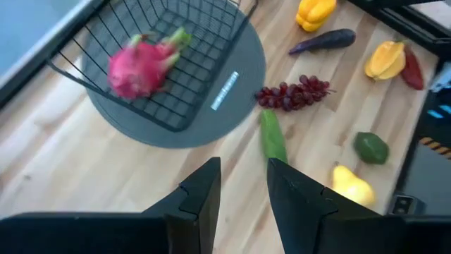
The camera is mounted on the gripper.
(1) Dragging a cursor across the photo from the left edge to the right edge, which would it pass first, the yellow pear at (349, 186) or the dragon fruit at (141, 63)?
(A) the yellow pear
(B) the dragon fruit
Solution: (B) the dragon fruit
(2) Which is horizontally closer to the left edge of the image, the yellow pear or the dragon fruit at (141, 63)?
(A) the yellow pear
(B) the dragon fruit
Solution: (B) the dragon fruit
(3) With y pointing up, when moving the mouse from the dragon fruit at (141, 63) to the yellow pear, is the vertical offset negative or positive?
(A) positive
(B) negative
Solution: (B) negative
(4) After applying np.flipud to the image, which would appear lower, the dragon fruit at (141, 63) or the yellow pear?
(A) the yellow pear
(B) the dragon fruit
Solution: (B) the dragon fruit
